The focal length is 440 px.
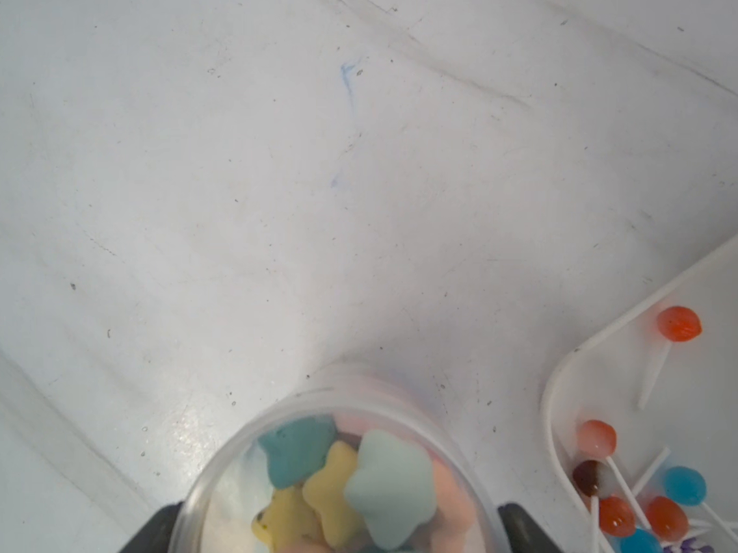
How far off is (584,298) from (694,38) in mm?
127

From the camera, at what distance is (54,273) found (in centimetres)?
20.4

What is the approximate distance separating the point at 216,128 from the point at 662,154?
8.28 inches

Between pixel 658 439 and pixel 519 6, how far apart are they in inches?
7.65

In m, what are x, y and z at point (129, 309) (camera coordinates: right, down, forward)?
(-0.116, 0.015, 0.202)

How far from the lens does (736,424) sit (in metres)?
0.192

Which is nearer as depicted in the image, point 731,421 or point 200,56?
point 731,421

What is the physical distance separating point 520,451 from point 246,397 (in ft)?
0.406

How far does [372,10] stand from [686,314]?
19.2cm

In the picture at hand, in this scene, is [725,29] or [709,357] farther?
[725,29]

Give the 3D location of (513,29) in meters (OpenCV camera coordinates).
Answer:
(0.069, -0.111, 0.217)

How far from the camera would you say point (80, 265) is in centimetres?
20.5

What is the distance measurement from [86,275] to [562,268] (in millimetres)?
225

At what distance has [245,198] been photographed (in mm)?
208

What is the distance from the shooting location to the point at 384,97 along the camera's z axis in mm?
214

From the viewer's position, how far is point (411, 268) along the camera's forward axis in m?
0.204

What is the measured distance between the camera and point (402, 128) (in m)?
0.212

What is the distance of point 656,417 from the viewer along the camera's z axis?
19.3cm

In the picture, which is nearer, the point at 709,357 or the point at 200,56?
the point at 709,357

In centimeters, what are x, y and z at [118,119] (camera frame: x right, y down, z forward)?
(-12.7, -7.4, 21.3)

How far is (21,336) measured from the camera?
7.91 inches
